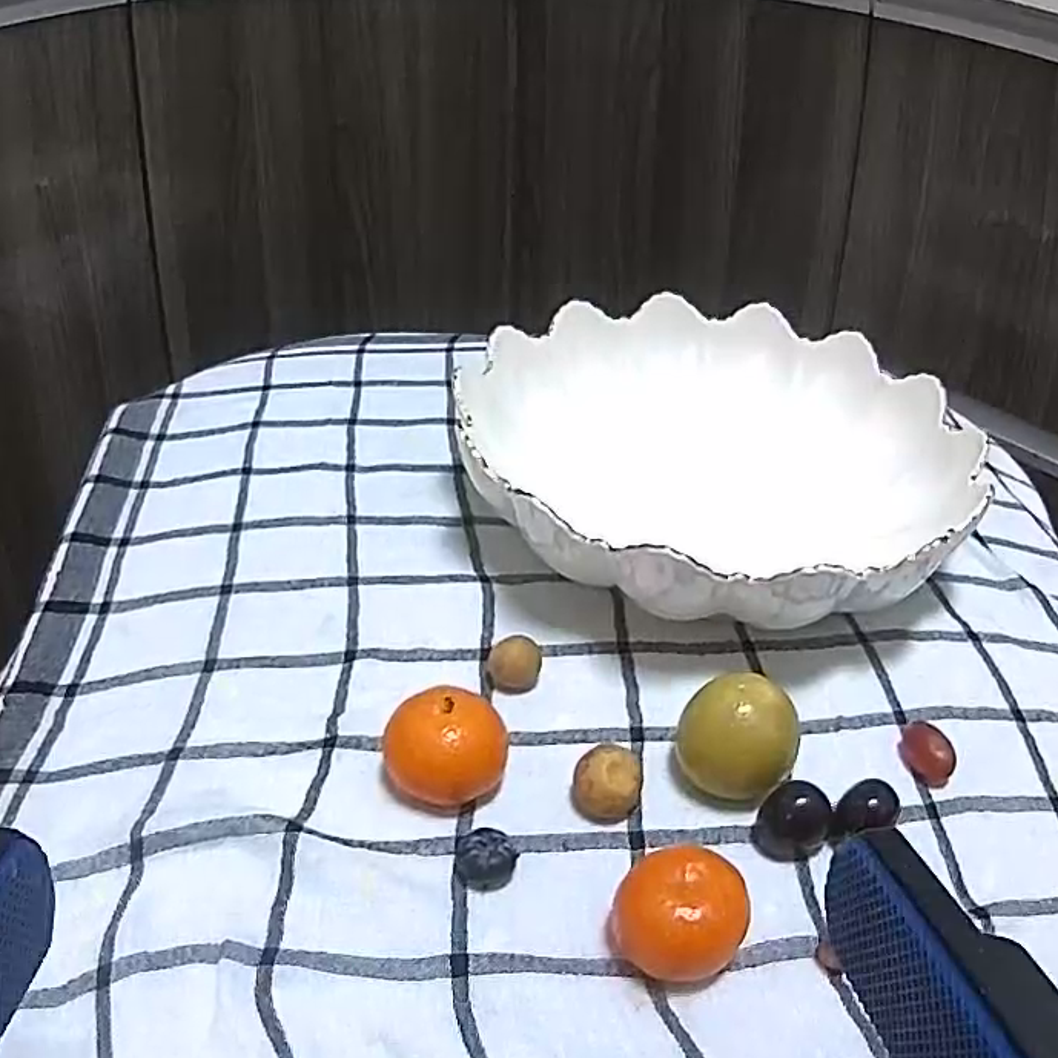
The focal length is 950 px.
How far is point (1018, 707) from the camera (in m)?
0.373
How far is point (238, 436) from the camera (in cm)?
57.1
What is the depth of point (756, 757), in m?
0.326
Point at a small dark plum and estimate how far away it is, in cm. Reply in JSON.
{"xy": [796, 814], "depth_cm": 31.3}
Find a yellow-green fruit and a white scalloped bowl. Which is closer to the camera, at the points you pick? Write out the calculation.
Yellow-green fruit: at (736, 739), depth ≈ 32.8 cm
White scalloped bowl: at (684, 461), depth ≈ 54.3 cm
Comparison: 32.8 < 54.3
Closer to the camera: yellow-green fruit
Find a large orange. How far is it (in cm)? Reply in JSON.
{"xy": [676, 919], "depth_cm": 27.0}
